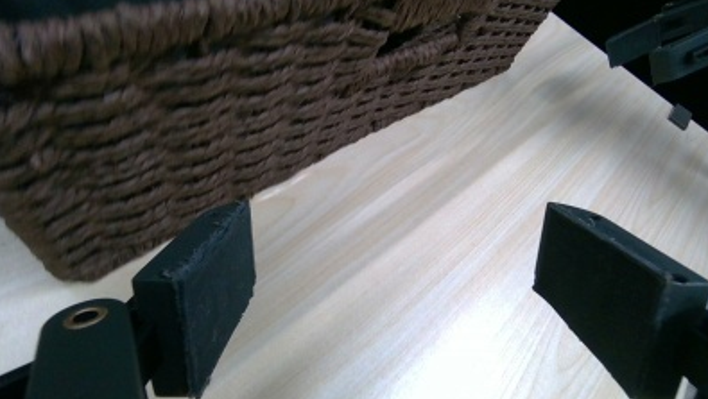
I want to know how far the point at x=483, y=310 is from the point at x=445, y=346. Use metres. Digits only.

0.034

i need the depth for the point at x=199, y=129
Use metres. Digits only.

0.139

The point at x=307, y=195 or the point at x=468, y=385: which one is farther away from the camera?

point at x=307, y=195

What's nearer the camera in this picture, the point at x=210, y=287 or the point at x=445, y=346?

point at x=210, y=287

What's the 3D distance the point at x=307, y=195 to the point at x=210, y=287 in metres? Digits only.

0.155

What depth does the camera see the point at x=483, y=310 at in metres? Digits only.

0.219

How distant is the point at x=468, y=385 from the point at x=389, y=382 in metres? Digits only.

0.042

